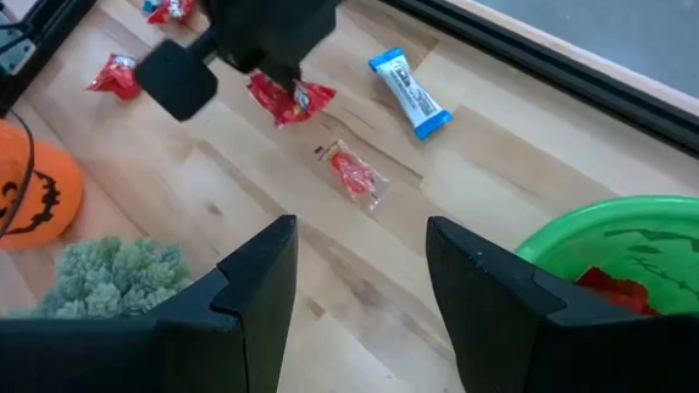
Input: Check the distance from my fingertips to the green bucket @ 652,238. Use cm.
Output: 18.9 cm
